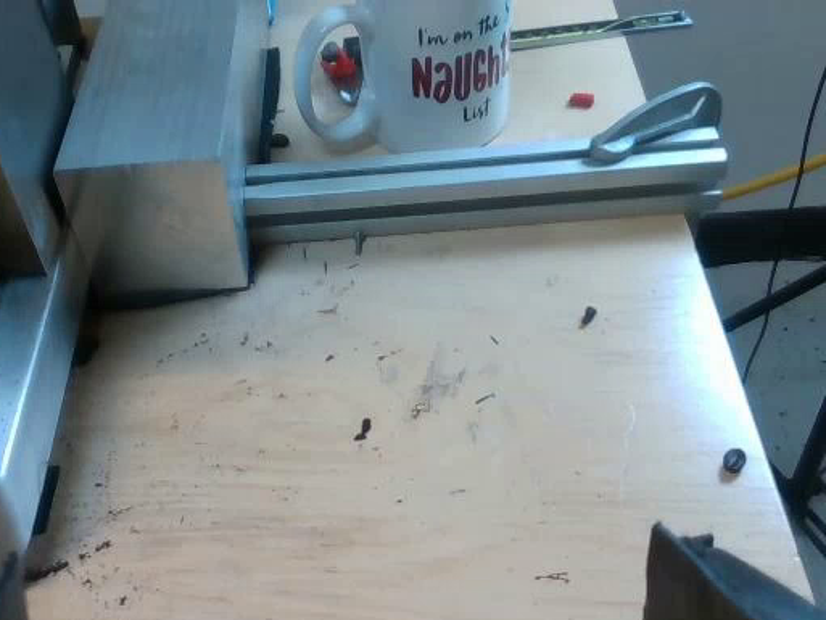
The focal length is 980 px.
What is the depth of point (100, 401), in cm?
45.7
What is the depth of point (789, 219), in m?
1.41
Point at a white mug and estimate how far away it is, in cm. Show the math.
Location: (437, 87)
Edges: (295, 75), (507, 75)
Size in the image = 507 - 295 = 212 px
True size: about 11.5 cm
Distance from the camera = focal length * true size / size in the image = 980 * 11.5 / 212 = 53.2 cm
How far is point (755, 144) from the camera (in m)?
1.29
